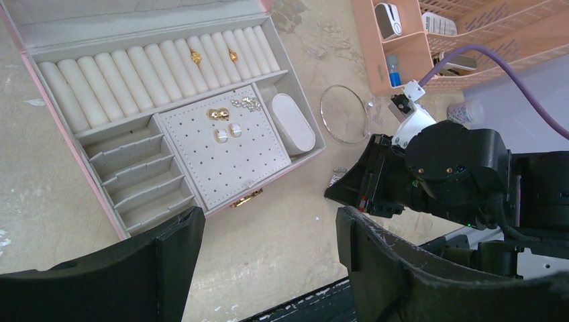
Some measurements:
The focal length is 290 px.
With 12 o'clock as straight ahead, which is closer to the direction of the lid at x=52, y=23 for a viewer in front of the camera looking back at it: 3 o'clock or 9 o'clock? 3 o'clock
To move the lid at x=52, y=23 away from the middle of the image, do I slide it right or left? left
